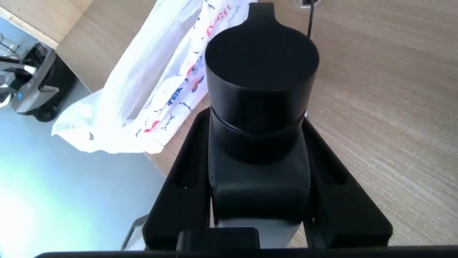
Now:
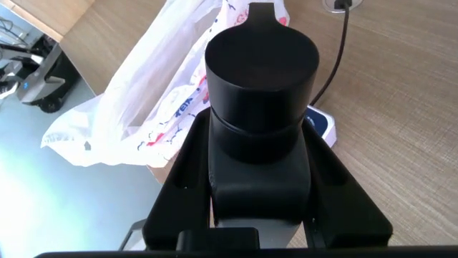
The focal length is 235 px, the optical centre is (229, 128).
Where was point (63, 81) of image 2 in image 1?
[57, 90]
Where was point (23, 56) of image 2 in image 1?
[16, 67]
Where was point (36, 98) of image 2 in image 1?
[30, 108]
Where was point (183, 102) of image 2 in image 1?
[174, 91]
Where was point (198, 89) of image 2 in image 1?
[186, 79]
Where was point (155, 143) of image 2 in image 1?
[151, 130]
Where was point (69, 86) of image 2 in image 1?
[63, 94]
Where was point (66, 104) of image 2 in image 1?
[61, 113]
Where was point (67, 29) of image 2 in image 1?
[63, 36]
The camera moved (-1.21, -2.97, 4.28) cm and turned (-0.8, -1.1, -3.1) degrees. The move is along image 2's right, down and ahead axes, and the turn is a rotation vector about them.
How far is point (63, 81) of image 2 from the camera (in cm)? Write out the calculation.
Same point in image 1: (57, 90)
Lens distortion: small
Corrected for the turn = (57, 90) rotated by (0.8, 1.1, 3.1) degrees = (66, 78)
Parallax in x = 66 − 63 = 3 px, too small to triangulate
Depth by eye ≈ 163.5 cm
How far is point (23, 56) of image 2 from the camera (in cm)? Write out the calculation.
Same point in image 1: (16, 67)
Lens distortion: small
Corrected for the turn = (16, 67) rotated by (0.8, 1.1, 3.1) degrees = (27, 53)
Parallax in x = 27 − 23 = 4 px, too small to triangulate
Depth by eye ≈ 159.5 cm
